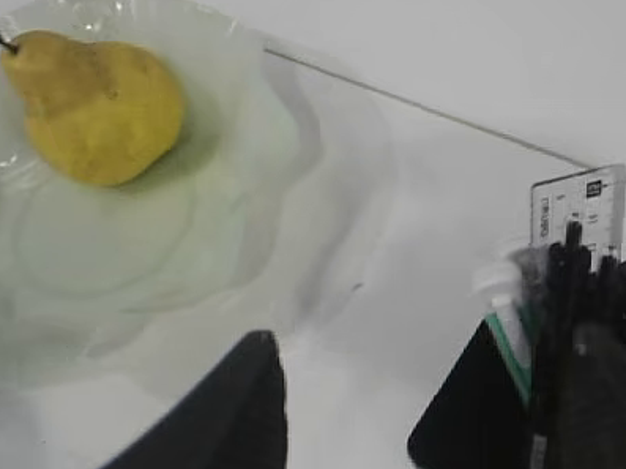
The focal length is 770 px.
<question>How far away is the green-and-white handled knife near (506, 313) from the hand's fingertips? [centimetres] Format: JSON</question>
<answer>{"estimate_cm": 10.0}</answer>
